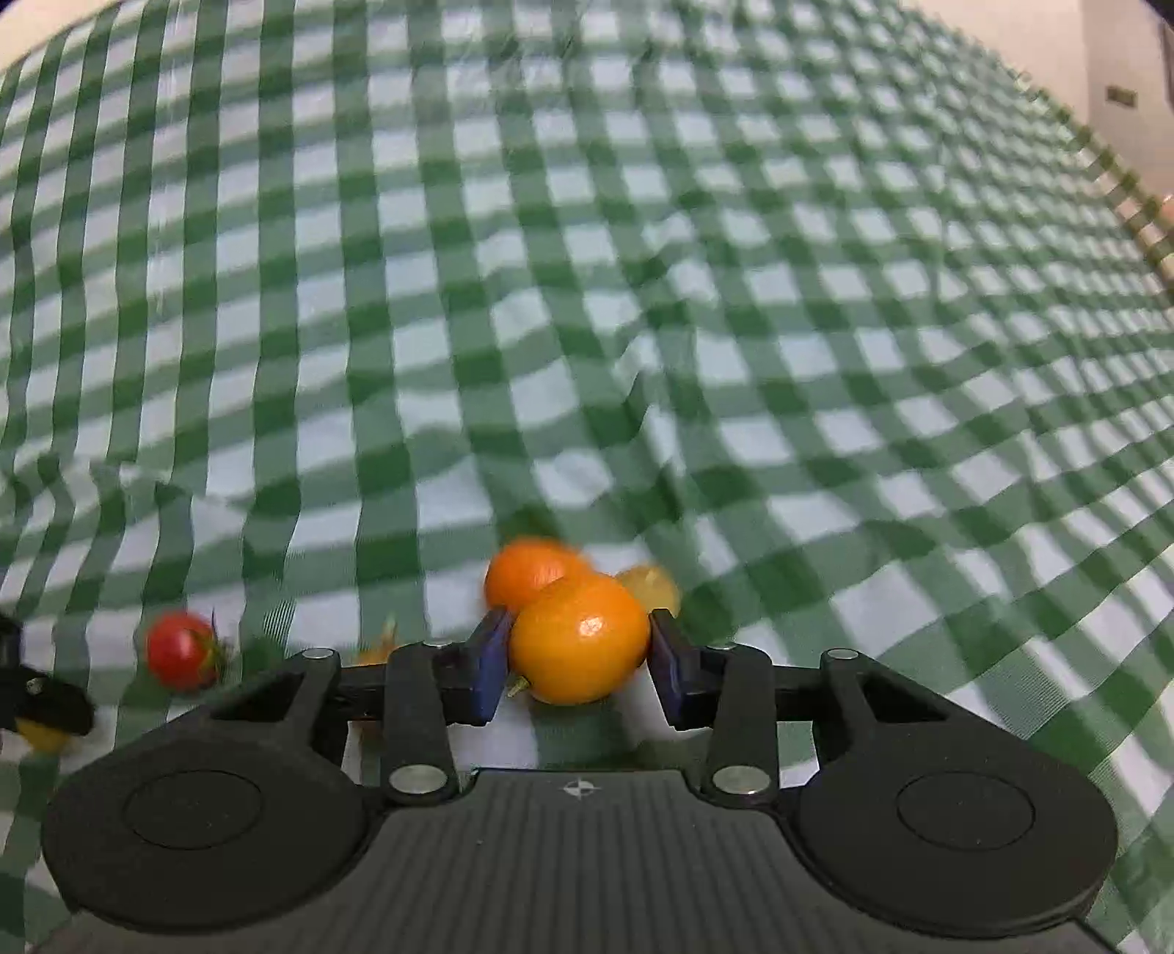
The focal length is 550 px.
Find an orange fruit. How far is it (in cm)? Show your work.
Location: (578, 638)
Endpoints: (527, 682), (632, 590)
Apparent size = √((632 - 527)² + (682 - 590)²) = 140 px
Actual size ≈ 3.4 cm
Depth = focal length · actual size / apparent size = 550 · 3.4 / 140 = 13.4 cm
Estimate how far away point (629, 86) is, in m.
0.36
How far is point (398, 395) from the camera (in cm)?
28.1
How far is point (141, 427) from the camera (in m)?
0.27
